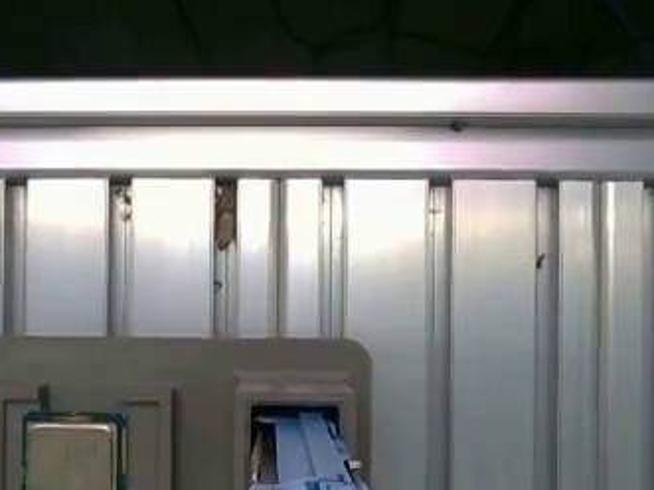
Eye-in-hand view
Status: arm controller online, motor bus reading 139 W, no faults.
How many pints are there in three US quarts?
There are six pints in three US quarts.
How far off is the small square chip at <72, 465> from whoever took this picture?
26.2 cm.
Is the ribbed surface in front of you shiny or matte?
Shiny
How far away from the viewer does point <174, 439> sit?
27.6 cm.
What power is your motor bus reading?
The motor bus is reading 139 W.
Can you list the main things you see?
I see a ribbed silver metal surface, a panel with a rounded corner, a square chip with a metal lid, and a pale blue object in a recess.
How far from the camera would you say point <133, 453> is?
26.8 cm.
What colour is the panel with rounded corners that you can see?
The panel is greyish brown.
